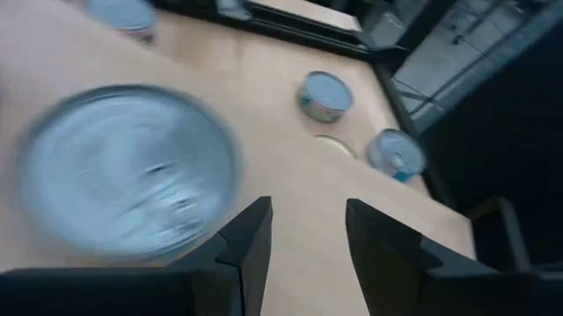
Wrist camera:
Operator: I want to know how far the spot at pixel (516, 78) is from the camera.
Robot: It's about 43.8 inches away.
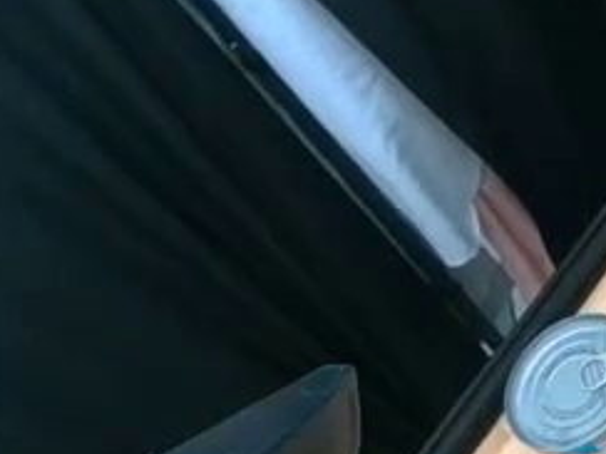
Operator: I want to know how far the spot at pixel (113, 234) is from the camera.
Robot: It's about 49.6 inches away.
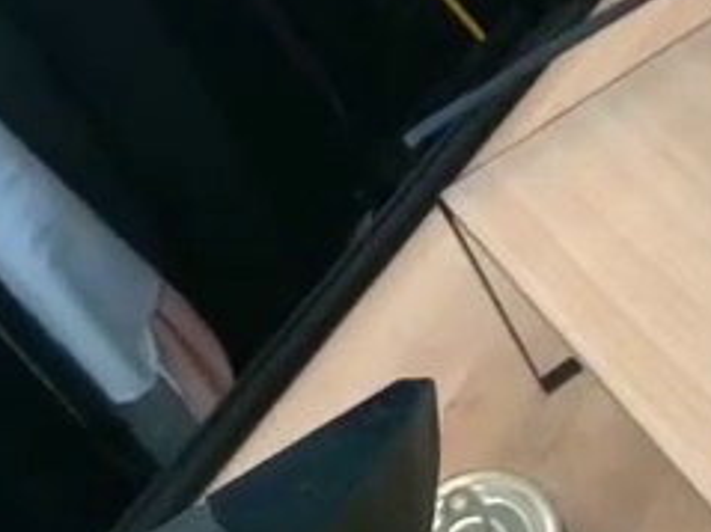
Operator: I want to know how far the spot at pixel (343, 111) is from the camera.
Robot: It's about 81.8 inches away.
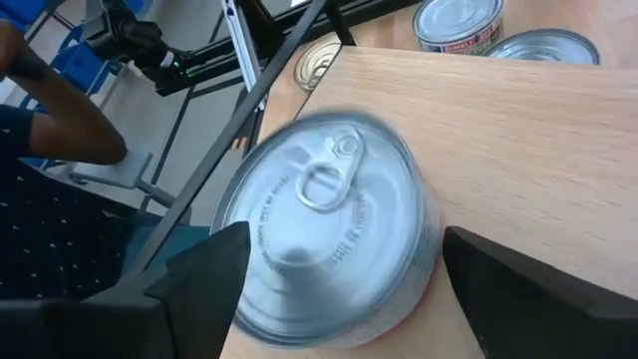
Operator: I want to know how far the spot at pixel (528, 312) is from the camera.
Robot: It's about 2.7 inches away.
